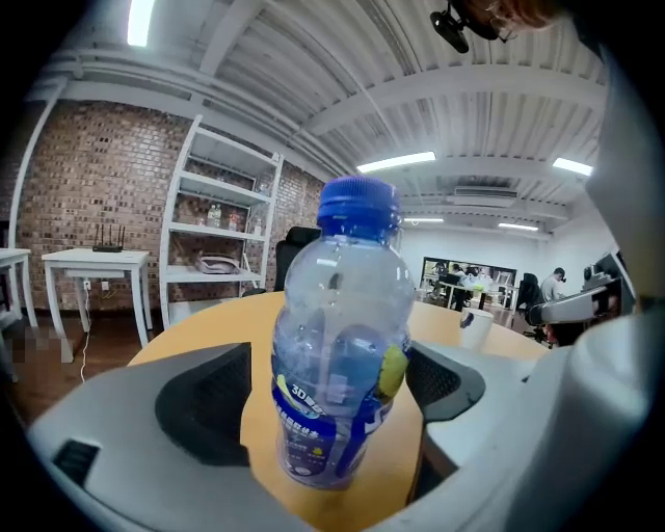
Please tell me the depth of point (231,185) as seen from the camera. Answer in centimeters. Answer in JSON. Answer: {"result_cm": 115.9}
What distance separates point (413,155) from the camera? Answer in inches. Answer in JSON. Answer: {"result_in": 64.1}
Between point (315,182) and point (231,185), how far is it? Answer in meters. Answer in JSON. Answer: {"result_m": 1.970}
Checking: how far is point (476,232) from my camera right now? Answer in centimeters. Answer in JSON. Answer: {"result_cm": 383.2}
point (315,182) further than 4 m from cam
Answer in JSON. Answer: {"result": false}
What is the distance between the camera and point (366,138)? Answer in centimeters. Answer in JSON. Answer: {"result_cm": 217.8}
